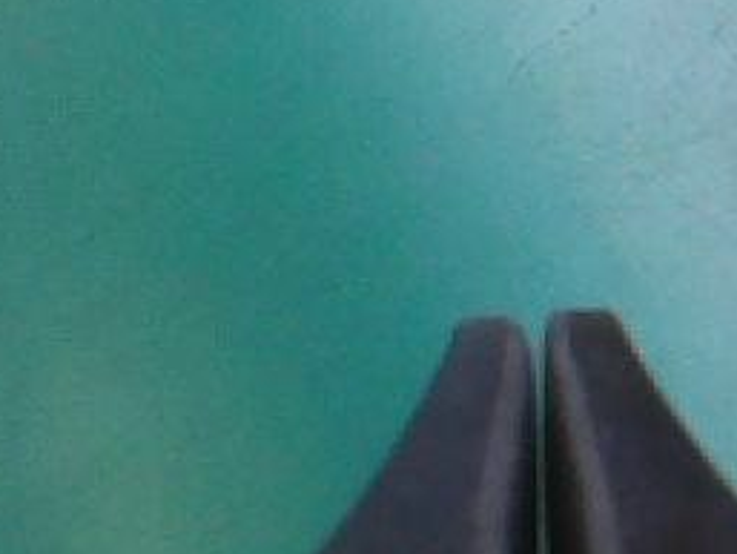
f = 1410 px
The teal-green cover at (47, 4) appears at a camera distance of 44.4 centimeters.
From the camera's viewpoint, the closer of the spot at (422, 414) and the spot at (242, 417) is the spot at (422, 414).
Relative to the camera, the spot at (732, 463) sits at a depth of 30.1 centimeters.
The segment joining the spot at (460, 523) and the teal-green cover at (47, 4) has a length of 38.5 centimeters.
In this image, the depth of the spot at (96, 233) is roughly 39.3 centimeters.
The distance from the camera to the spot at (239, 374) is 35.6 centimeters.
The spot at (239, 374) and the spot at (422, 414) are 25.8 centimeters apart.
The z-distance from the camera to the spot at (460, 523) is 8.7 centimeters.
